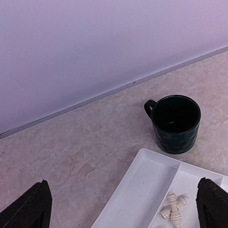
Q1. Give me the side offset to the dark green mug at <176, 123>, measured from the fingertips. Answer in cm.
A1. Probably 11.7 centimetres to the right.

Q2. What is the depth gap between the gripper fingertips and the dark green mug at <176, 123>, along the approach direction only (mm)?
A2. Approx. 260 millimetres.

